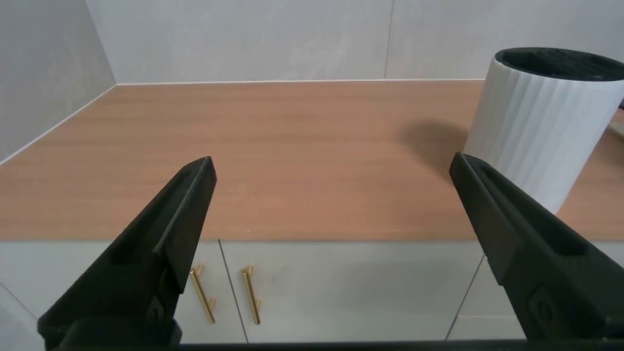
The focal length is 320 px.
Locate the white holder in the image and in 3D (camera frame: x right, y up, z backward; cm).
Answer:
(541, 116), at (24.7, 6.8, -33.0)

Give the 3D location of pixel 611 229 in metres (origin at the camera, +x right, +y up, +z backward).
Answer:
(0.376, -0.062, -0.384)

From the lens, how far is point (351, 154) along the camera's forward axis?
0.532 m

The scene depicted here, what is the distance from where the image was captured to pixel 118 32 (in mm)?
783

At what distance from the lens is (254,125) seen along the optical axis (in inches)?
25.00

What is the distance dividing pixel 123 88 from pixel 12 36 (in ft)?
0.936

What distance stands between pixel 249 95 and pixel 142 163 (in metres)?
0.339

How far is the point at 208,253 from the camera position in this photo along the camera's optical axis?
0.435 metres

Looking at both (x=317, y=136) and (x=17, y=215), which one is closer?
(x=17, y=215)

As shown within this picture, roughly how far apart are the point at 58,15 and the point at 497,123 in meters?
0.840

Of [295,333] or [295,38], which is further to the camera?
[295,38]

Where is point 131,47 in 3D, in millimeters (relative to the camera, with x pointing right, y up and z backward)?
(-465, 344, -802)

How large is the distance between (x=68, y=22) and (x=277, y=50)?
458 millimetres

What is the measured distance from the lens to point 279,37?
0.789 m

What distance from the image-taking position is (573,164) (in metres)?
0.354

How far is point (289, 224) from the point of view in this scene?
39.6 cm

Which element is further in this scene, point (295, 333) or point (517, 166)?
point (295, 333)

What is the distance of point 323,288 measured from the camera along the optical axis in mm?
486
